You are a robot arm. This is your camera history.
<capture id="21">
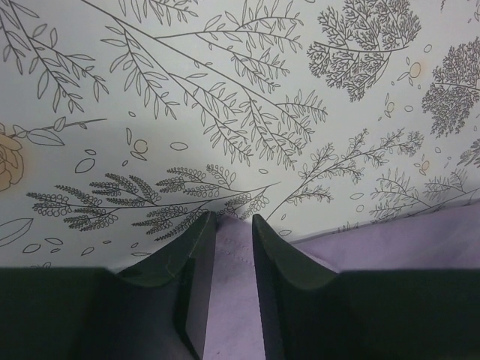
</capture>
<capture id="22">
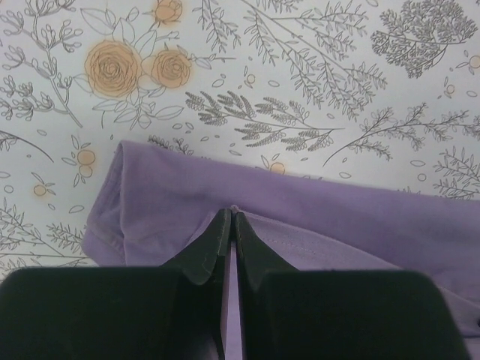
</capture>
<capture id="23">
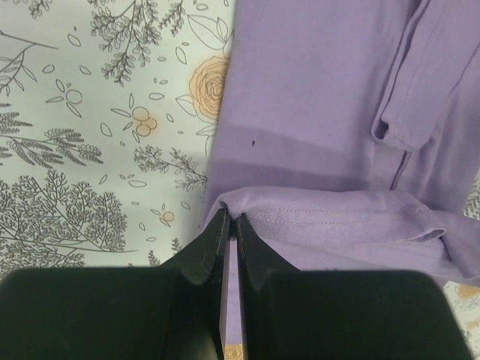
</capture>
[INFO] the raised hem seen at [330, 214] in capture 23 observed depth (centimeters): 17.9
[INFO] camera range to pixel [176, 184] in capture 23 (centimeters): 19.8
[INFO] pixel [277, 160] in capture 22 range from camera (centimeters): 21.5
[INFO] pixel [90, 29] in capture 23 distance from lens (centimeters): 15.5
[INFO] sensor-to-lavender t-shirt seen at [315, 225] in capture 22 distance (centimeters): 21.4
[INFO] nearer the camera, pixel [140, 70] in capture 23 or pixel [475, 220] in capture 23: pixel [140, 70] in capture 23
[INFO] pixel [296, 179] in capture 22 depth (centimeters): 21.4
